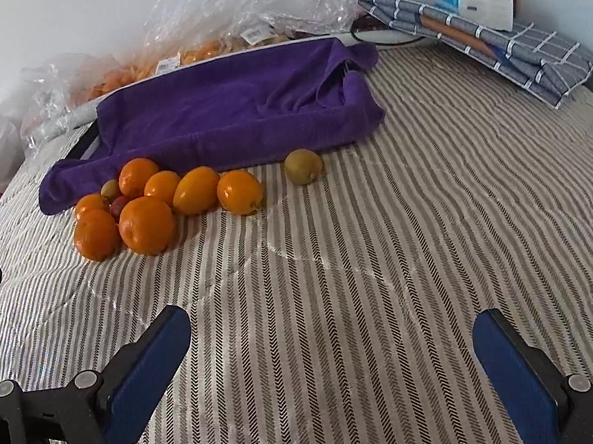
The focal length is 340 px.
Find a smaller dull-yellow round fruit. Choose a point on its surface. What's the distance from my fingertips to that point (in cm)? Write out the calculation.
Where the fingertips would meet: pixel (333, 306), depth ≈ 12.9 cm
Smaller dull-yellow round fruit: pixel (304, 166), depth ≈ 24.2 cm
Ahead = object depth − fingertip depth = 24.2 − 12.9 = 11.3 cm
Right of the fingertips ≈ -2.0 cm
Down from the fingertips ≈ -7.1 cm
Distance = √(ahead² + right² + down²) = √(11.3² + (-2.0)² + (-7.1)²) = 13.5 cm
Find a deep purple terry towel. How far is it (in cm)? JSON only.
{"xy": [244, 109], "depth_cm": 34.2}
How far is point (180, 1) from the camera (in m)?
0.46
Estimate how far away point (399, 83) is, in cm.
35.4
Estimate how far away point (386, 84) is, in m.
0.36
